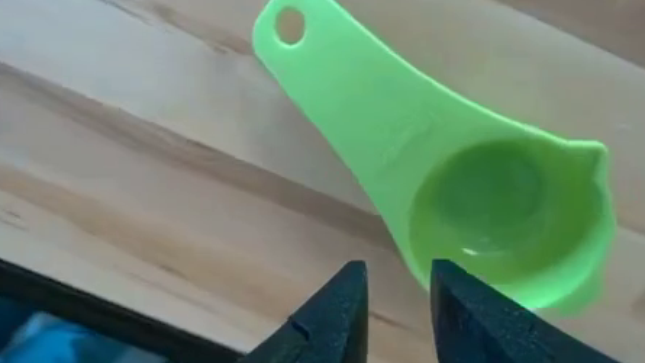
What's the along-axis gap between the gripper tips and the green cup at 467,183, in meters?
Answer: 0.048 meters in the pointing direction.
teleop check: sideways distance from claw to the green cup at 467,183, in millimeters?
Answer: Estimate: 24 millimeters right.
